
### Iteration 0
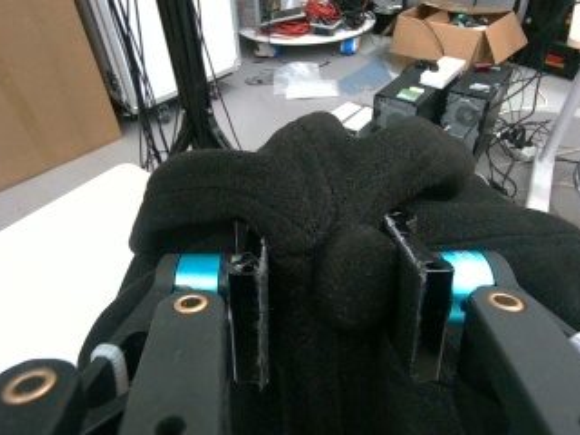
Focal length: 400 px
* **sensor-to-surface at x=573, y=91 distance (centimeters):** 131.3
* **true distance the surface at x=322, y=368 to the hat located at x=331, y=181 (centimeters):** 4.7
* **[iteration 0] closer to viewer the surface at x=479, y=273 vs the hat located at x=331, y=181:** surface at x=479, y=273
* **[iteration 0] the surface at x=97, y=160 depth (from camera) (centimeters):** 181.3

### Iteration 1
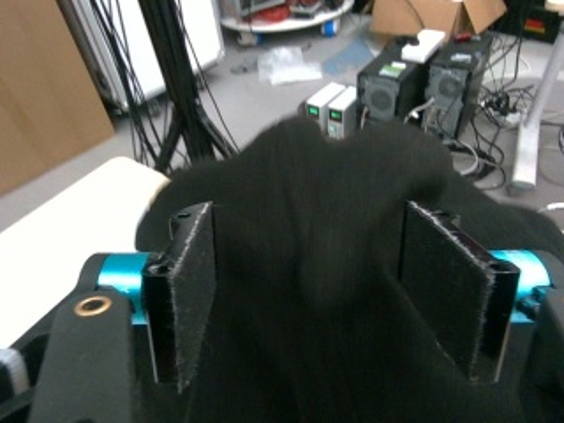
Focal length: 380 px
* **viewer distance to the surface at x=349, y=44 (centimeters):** 248.4
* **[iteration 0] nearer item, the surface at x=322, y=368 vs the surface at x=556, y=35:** surface at x=322, y=368
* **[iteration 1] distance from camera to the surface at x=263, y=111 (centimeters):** 199.0
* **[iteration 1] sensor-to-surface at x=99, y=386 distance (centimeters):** 4.8
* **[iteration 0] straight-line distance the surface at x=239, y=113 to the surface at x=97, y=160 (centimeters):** 76.5
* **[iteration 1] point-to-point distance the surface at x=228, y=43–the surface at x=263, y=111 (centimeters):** 104.5
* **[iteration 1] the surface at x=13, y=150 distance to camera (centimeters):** 160.7
